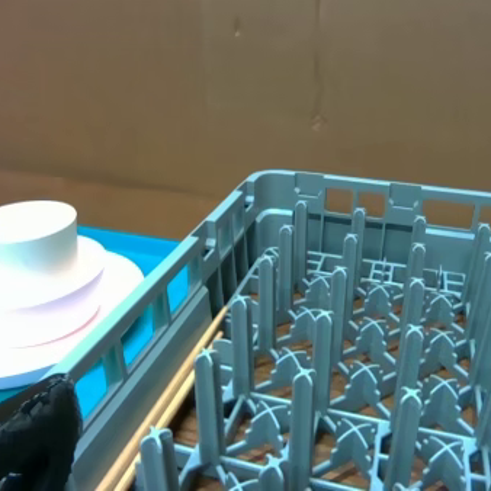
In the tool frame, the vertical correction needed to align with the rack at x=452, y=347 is 0.160 metres down.
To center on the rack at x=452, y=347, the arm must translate right.
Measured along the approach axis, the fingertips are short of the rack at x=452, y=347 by 0.216 metres.
